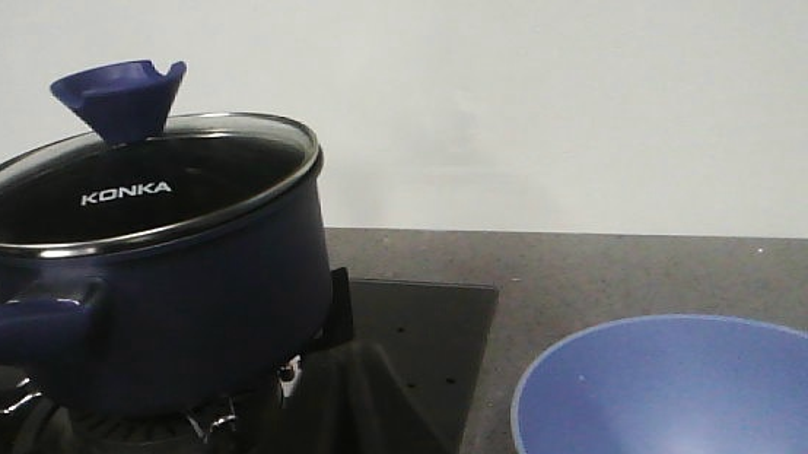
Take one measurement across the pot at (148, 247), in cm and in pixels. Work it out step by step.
Actual size ≈ 15.9 cm
Edge pixels: (93, 69), (105, 413)
Size in the image = √((105 - 93)² + (413 - 69)²) = 344 px
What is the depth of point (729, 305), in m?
0.447
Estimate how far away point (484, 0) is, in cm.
53.3
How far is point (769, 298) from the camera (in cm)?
44.8
